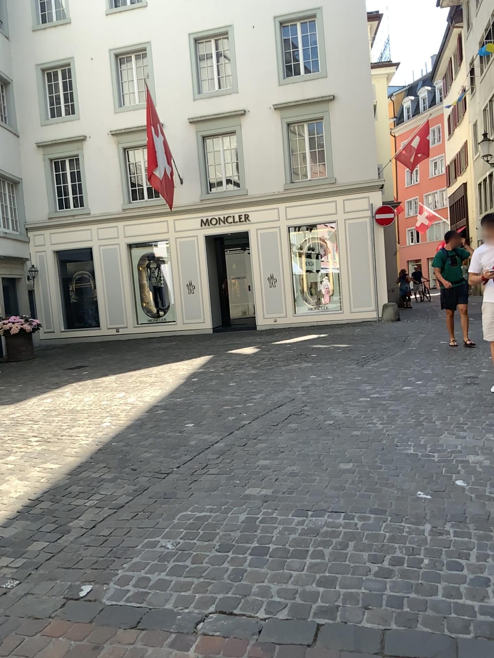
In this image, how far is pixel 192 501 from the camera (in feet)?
11.3

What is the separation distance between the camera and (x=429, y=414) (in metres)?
4.80

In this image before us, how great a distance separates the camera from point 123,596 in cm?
245

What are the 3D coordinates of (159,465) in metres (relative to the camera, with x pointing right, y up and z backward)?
(-0.68, -1.06, -4.23)

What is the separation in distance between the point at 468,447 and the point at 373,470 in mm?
772

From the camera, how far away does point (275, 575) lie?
247 cm

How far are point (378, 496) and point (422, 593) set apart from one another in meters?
0.99

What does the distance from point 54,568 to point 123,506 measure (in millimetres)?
717

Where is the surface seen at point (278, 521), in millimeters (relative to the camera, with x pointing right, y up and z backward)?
(164, -1067, -3012)

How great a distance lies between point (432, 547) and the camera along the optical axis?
2.61 metres

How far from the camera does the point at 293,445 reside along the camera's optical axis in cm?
443

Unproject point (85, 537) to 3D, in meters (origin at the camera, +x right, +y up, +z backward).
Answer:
(-0.91, -1.18, -3.08)

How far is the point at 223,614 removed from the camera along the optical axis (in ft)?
7.35

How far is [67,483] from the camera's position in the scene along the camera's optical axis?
3977mm

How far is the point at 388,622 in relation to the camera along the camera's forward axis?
6.86 ft
